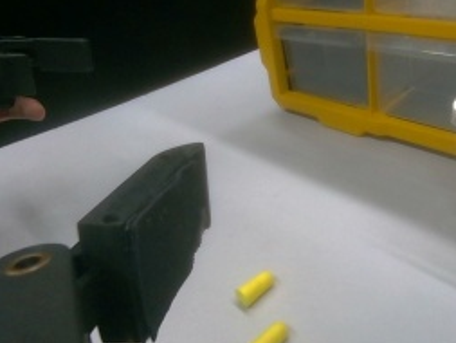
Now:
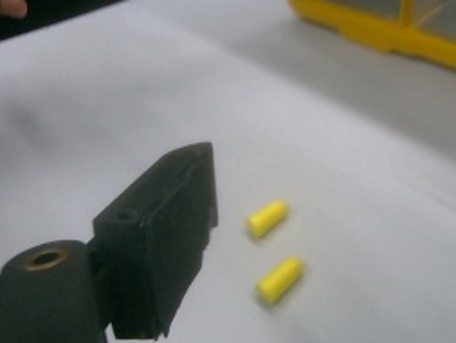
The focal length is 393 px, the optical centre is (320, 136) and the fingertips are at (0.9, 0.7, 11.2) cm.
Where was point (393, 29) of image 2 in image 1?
[364, 115]
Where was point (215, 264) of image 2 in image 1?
[208, 334]
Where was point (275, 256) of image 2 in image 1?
[262, 322]
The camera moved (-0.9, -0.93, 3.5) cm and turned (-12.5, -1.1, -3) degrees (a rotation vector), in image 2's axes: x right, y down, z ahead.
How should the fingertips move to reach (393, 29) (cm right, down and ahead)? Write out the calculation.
Same point in image 1: (364, 115)
Lens distortion: small, but the point shifts too little to triangulate reliably
Depth ≈ 33.8 cm
Right of the camera = (x - centre x) * depth / focal length = (393 - 320) * 33.8 / 393 = 6.3 cm
Down from the camera = (y - centre y) * depth / focal length = (29 - 136) * 33.8 / 393 = -9.2 cm
From the fingertips = (right, down, depth) - fingertips = (6.3, -9.2, 33.8) - (0.9, 0.7, 11.2) = (5.4, -9.9, 22.6) cm
If I closed now, would that point be between the fingertips? no
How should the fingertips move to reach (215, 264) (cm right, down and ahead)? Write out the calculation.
Same point in image 1: (208, 334)
Lens distortion: small
With the camera's turn undone = (208, 334) rotated by (12.5, 1.1, 3) degrees = (217, 230)
Parallax in y = 230 - 264 = -34 px
Pixels from centre = 230 - 136 = 94 px
Depth = (focal length * move down - pixels from centre * move ahead) / parallax = (393 * (-0.93) - 94 * 3.5) / (-34) = (-365.49 - 329) / (-34) = -694.49 / (-34) = 20.4 cm
Right of the camera = (x - centre x) * depth / focal length = (215 - 320) * 20.4 / 393 = -5.5 cm
Down from the camera = (y - centre y) * depth / focal length = (264 - 136) * 20.4 / 393 = 6.6 cm
From the fingertips = (right, down, depth) - fingertips = (-5.5, 6.6, 20.4) - (0.9, 0.7, 11.2) = (-6.4, 5.9, 9.2) cm
If I closed now, would that point be between the fingertips? no
